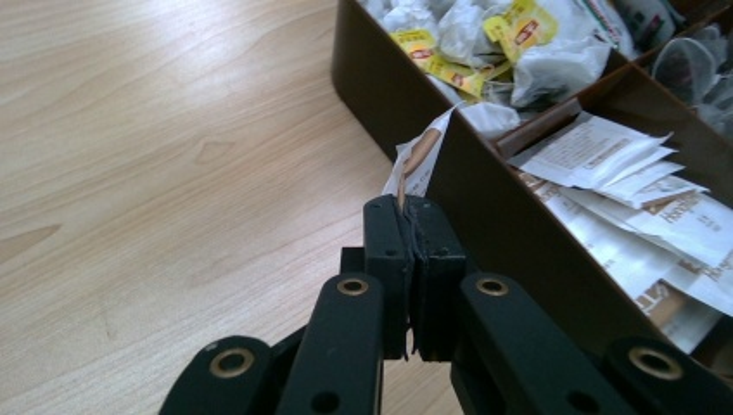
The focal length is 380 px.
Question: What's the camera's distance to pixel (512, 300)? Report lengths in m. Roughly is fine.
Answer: 0.07 metres

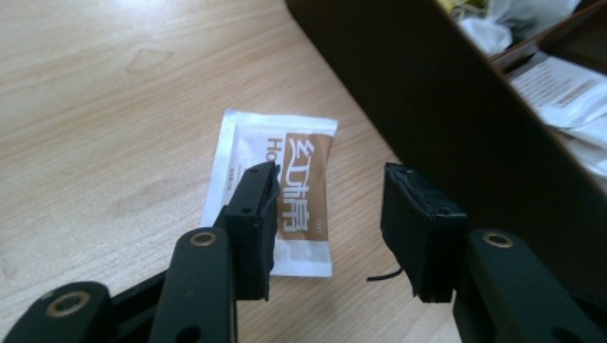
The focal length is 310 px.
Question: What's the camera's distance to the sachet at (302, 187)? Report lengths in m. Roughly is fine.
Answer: 0.12 metres

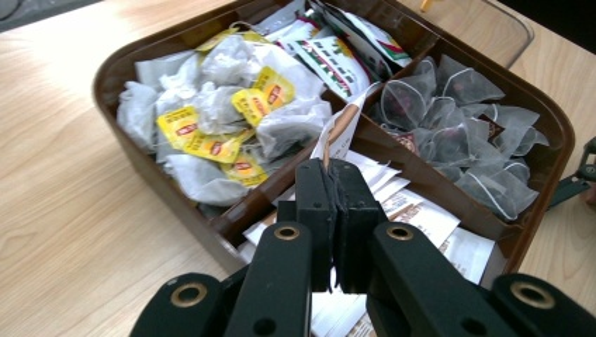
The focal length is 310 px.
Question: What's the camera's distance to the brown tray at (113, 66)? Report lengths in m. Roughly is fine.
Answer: 0.19 metres

